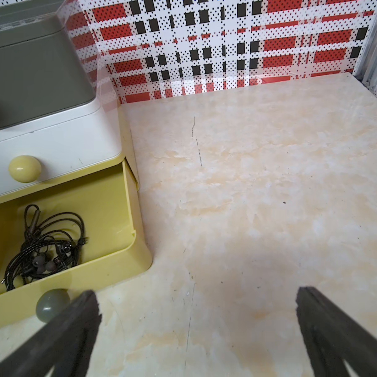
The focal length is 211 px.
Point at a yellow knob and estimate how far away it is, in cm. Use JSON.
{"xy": [24, 168], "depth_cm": 22.9}
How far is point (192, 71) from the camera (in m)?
0.528
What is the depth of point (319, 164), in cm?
32.5
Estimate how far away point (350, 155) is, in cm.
33.0
